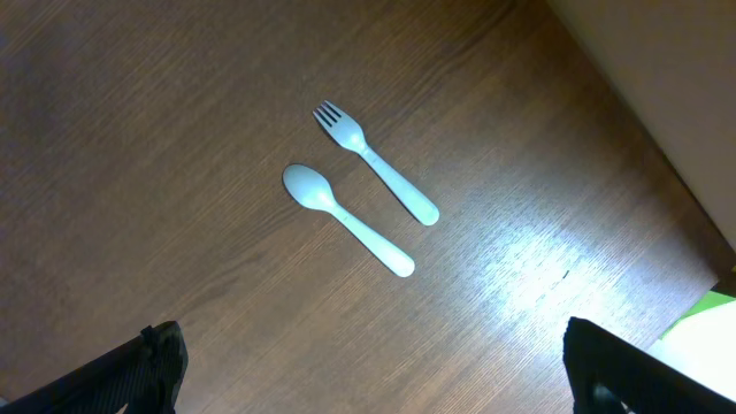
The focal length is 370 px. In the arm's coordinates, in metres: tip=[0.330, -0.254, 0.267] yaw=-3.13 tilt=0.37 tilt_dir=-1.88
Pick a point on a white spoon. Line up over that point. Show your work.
White spoon: at (307, 185)
Where the gripper would land: (331, 220)
Error right in the image ≈ -0.024 m
Error up in the image ≈ 0.034 m
Image right, in the arm's axes = (cos(yaw), sin(yaw)) = (cos(-3.13), sin(-3.13)) = (-1.000, -0.012)
Image up, in the arm's axes = (-sin(yaw), cos(yaw)) = (0.012, -1.000)
Move = error right × image right + error up × image up = -0.024 × (-1.000, -0.012) + 0.034 × (0.012, -1.000) = (0.024, -0.034) m
Goal = tip + move = (0.330, -0.254) + (0.024, -0.034) = (0.354, -0.288) m
Distance to move = √(0.024² + (-0.034)²) = 0.042 m
Lined up to begin with (within 0.02 m)? 0.042 ≥ 0.02, so no
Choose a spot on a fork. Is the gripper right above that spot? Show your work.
Fork: at (336, 121)
Where the gripper would land: (331, 220)
Error right in the image ≈ 0.004 m
Error up in the image ≈ 0.095 m
Image right, in the arm's axes = (cos(yaw), sin(yaw)) = (cos(-3.13), sin(-3.13)) = (-1.000, -0.012)
Image up, in the arm's axes = (-sin(yaw), cos(yaw)) = (0.012, -1.000)
Move = error right × image right + error up × image up = 0.004 × (-1.000, -0.012) + 0.095 × (0.012, -1.000) = (-0.003, -0.095) m
Goal = tip + move = (0.330, -0.254) + (-0.003, -0.095) = (0.327, -0.349) m
Distance to move = √((-0.003)² + (-0.095)²) = 0.095 m
Lined up (within 0.02 m)? 0.095 ≥ 0.02, so no
